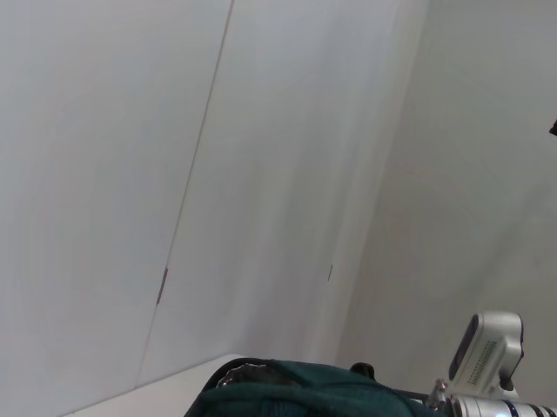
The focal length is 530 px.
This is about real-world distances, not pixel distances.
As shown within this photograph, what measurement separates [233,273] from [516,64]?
4.031ft

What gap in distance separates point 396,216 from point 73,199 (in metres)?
1.305

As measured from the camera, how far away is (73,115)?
423 mm

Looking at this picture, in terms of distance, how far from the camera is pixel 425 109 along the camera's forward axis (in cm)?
163.4

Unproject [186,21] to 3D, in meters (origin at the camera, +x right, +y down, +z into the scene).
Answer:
(-0.085, -0.188, 0.528)

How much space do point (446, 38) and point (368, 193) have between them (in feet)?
1.885

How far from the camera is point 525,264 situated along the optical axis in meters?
1.511

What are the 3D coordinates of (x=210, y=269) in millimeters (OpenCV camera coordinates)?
(-81, 77, 692)

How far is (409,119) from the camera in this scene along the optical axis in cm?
164.5

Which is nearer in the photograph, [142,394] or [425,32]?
[142,394]

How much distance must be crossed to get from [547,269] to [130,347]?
51.31 inches

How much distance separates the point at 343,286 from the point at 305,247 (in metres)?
0.447

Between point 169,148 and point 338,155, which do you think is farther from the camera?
point 338,155

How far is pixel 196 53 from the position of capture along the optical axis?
1.817 ft

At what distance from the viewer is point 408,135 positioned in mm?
1641

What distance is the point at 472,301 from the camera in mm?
1541

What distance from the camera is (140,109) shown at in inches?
19.47

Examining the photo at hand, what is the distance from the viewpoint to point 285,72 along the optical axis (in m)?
0.764

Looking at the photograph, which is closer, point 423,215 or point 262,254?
point 262,254

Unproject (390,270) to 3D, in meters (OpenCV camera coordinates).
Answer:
(0.359, 0.182, 1.618)

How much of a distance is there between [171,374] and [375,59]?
2.771ft

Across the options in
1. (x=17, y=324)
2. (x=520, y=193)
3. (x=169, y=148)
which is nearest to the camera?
(x=17, y=324)

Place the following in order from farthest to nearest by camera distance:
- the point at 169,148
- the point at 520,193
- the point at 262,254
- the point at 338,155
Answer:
the point at 520,193 → the point at 338,155 → the point at 262,254 → the point at 169,148
